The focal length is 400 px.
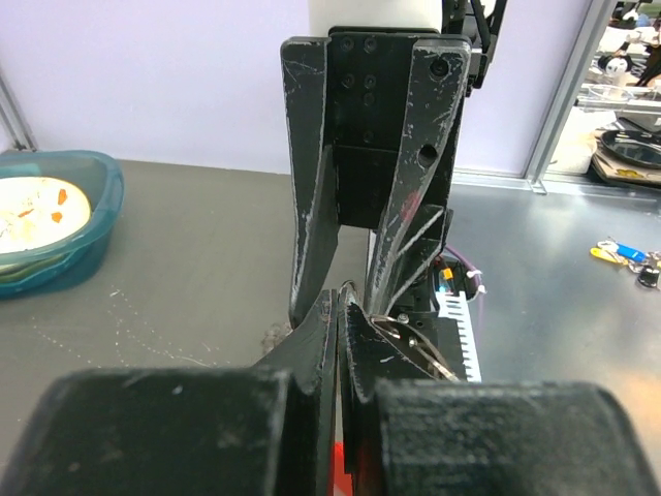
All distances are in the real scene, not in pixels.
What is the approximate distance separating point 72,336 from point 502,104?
0.71 meters

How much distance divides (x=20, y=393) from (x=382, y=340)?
45.7 cm

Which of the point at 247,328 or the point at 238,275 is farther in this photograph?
the point at 238,275

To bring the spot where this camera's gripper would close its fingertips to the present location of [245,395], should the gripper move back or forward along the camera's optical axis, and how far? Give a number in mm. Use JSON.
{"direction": "back", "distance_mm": 116}

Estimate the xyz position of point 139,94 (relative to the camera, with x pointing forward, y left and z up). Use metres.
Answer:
(0.731, 0.358, 0.282)

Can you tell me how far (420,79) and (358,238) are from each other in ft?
1.50

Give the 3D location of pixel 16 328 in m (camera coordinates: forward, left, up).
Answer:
(0.454, 0.364, -0.090)

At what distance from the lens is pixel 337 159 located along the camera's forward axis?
7.82 inches

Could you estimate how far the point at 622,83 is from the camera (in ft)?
3.46

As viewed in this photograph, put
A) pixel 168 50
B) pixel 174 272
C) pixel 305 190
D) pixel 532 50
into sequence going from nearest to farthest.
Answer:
pixel 305 190 < pixel 174 272 < pixel 532 50 < pixel 168 50

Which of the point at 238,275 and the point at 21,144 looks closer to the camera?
the point at 238,275

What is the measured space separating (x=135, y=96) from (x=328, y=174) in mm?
703

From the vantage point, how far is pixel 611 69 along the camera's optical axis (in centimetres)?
102.4

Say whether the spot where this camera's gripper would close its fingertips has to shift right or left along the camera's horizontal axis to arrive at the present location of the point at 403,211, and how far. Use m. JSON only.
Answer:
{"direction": "right", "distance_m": 0.027}

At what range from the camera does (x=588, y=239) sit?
622 mm

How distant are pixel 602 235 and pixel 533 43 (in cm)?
31.8

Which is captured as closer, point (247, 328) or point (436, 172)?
point (436, 172)

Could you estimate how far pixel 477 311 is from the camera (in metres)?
0.50

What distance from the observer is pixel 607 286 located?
21.41 inches

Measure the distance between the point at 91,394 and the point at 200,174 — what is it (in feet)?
2.45

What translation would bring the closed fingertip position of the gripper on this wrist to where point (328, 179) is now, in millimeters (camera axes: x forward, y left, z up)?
(39, 4, 51)

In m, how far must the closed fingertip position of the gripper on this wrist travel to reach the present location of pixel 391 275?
0.04

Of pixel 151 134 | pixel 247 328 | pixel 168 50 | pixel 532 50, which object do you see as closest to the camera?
pixel 247 328

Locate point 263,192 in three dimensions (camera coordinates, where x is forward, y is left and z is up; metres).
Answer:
(0.693, 0.123, 0.096)

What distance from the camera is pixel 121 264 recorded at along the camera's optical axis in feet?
1.78

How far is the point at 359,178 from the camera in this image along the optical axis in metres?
0.20

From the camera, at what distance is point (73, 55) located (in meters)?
0.70
